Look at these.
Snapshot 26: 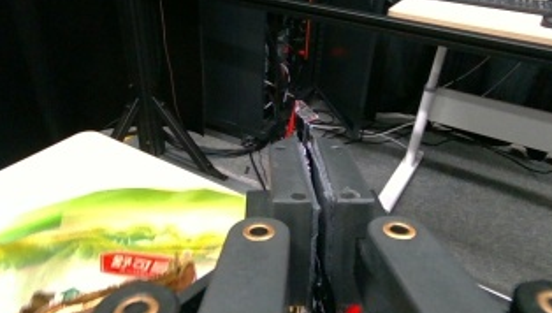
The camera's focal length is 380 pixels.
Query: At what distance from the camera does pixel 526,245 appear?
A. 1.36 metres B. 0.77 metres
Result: A.
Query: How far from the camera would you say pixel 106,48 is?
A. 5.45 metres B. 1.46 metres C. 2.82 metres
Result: B.
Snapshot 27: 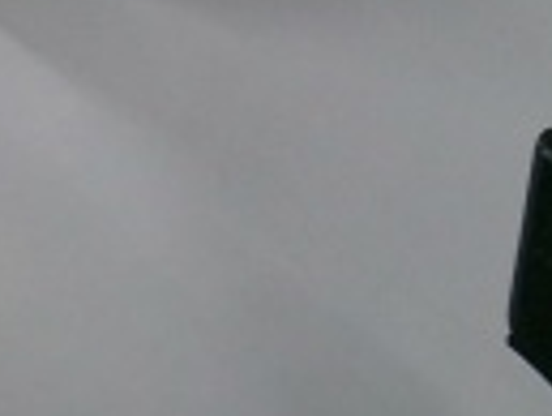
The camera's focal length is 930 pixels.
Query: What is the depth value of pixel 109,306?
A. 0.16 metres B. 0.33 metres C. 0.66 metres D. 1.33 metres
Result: A.
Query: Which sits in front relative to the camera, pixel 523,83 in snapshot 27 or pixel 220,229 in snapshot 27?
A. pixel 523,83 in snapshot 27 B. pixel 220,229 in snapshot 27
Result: B.
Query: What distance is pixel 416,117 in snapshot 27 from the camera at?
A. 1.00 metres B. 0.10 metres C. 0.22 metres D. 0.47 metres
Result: C.
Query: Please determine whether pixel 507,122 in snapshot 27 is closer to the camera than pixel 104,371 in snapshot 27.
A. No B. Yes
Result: A.
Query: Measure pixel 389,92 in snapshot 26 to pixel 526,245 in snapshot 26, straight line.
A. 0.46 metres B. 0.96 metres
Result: B.
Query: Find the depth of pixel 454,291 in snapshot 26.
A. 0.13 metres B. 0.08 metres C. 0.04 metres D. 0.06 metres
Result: D.
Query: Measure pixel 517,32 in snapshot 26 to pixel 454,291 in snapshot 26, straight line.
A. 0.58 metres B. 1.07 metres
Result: B.
